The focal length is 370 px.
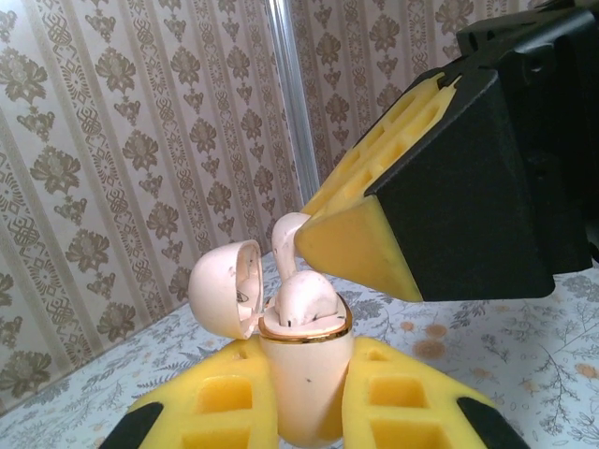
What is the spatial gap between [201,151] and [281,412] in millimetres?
735

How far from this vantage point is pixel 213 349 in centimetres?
54.5

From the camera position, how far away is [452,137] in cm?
8.0

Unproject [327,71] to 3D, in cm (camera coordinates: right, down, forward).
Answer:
(5.8, -36.6, 86.7)

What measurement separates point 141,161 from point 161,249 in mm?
168

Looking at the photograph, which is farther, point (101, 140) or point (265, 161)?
point (265, 161)

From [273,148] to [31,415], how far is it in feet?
2.261

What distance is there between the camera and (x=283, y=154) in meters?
0.948

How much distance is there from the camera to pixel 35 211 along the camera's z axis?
538 millimetres

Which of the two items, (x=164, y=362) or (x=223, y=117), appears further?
(x=223, y=117)

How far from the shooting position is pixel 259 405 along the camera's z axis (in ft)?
0.203

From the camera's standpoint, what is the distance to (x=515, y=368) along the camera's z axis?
408 mm

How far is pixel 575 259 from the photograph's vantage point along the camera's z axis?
0.312 feet

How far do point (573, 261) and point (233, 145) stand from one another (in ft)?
2.562

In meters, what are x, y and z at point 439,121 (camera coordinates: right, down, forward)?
(0.032, -0.024, 0.084)

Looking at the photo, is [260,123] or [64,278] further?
[260,123]

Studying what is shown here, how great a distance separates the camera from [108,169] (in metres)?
0.614
